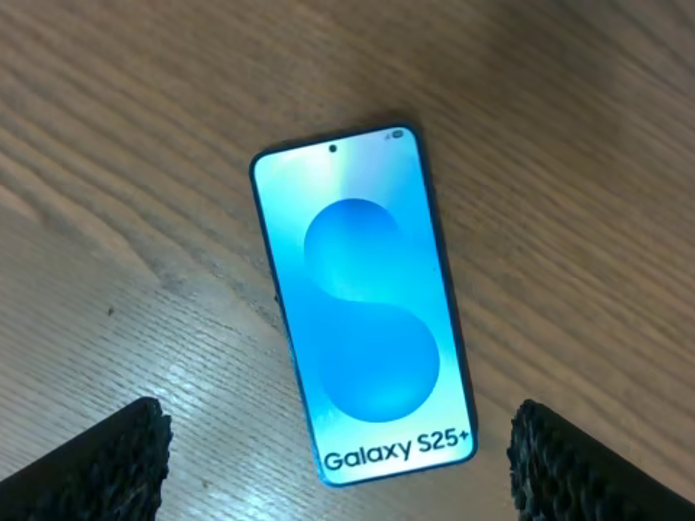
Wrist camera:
Am I, at my fingertips, closer than 8.5 cm to the phone at (342, 185)?
a) Yes
b) No
Answer:
b) No
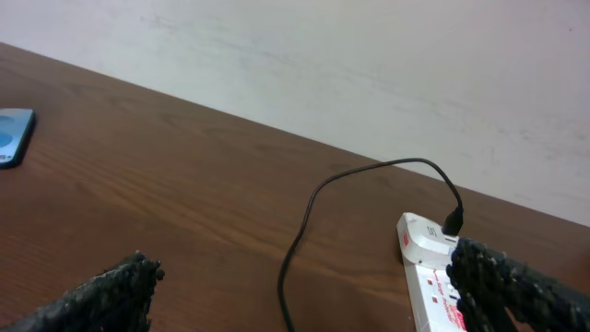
Am I, at my fingertips, closer than 22 cm to the white adapter at (427, 245)?
a) No
b) Yes
Answer:
a) No
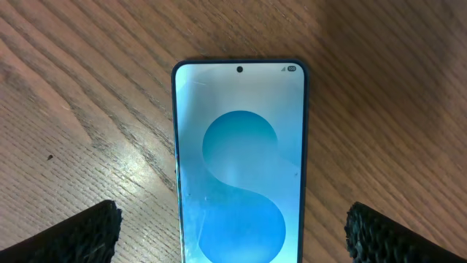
Am I, at my fingertips, closer than 3 cm to the phone at (241, 98)?
a) No
b) Yes
Answer:
a) No
